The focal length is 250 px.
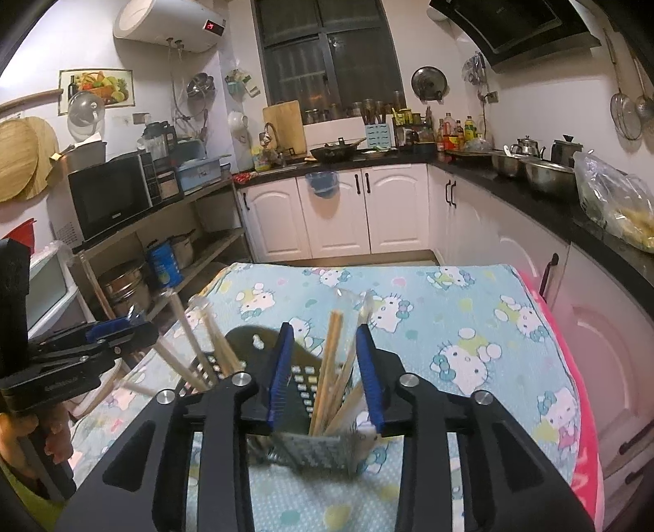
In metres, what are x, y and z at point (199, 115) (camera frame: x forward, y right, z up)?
(1.522, -0.983, 1.171)

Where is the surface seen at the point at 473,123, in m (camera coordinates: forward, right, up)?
(1.426, 1.084, 1.058)

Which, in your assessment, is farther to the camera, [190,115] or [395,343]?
[190,115]

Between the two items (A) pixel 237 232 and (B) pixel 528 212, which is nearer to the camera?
(B) pixel 528 212

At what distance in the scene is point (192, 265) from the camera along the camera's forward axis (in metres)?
1.214

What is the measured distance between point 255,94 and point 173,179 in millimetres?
1261

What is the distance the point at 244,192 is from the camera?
1.598m

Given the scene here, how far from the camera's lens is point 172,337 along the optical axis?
0.464 m

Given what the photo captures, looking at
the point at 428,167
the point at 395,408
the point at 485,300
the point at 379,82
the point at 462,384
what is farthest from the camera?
the point at 379,82

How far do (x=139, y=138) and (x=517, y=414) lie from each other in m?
1.854

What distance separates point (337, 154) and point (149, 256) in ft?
3.926

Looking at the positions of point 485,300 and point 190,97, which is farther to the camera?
point 190,97

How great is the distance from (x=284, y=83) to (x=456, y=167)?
1819 mm

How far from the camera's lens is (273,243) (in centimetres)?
176.3

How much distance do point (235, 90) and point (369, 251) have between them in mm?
1696

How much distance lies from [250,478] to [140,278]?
0.911 meters

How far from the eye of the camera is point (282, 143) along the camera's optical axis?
1.871 m

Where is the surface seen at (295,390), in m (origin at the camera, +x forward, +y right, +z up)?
(0.235, -0.032, -0.126)

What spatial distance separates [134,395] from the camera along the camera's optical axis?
31.6 centimetres

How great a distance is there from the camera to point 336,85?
1738 mm

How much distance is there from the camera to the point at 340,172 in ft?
4.801

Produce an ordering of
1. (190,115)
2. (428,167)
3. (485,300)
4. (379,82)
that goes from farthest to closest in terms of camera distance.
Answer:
1. (379,82)
2. (190,115)
3. (428,167)
4. (485,300)

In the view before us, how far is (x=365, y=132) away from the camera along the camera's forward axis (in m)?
1.796
